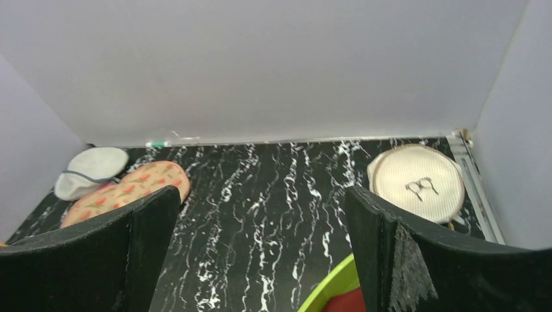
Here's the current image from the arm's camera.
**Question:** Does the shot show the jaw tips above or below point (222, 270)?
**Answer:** Above

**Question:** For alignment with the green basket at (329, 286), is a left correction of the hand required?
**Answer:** Nope

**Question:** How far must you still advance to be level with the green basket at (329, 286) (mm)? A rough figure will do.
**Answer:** 42 millimetres

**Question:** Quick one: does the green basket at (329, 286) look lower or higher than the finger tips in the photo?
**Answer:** Lower

